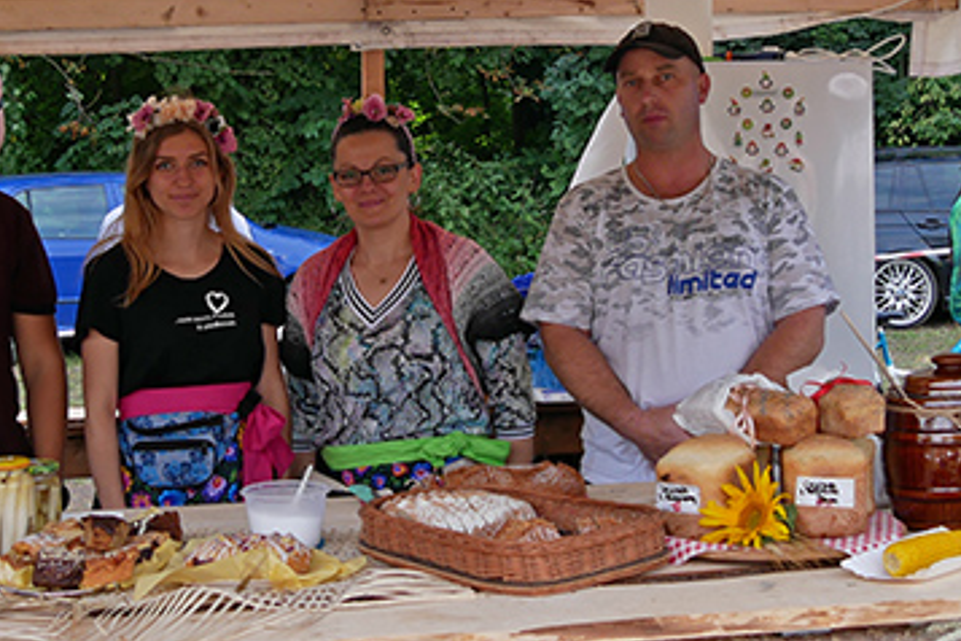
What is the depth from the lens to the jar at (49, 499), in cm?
268.0
